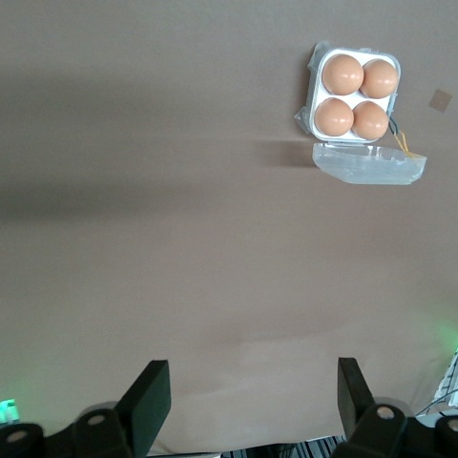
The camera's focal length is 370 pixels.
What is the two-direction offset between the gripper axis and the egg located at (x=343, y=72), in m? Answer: right by 0.079 meters, then up by 0.210 meters
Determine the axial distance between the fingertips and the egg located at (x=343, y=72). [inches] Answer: approx. 9.4 inches
